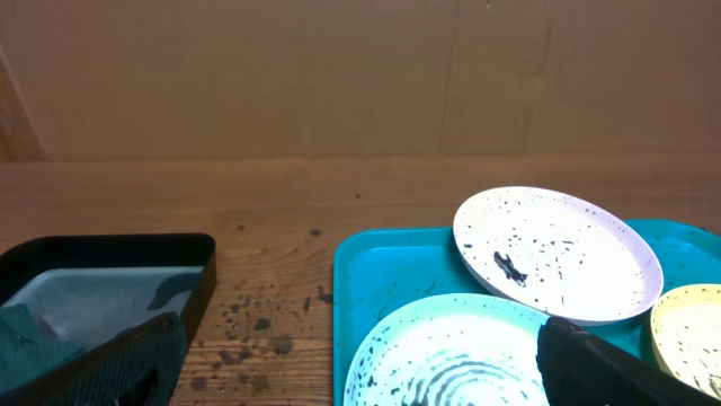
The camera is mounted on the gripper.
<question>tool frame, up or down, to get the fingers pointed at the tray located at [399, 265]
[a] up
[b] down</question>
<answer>b</answer>
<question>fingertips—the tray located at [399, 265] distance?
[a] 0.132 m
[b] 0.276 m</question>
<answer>b</answer>
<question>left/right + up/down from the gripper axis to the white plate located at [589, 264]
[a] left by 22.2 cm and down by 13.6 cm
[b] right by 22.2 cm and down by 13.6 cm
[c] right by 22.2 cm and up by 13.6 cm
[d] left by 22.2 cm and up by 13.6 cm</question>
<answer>b</answer>
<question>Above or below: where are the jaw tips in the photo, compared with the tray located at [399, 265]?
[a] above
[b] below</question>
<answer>b</answer>
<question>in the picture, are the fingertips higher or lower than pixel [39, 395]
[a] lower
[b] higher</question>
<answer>b</answer>
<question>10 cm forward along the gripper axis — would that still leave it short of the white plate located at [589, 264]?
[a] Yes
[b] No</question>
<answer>a</answer>
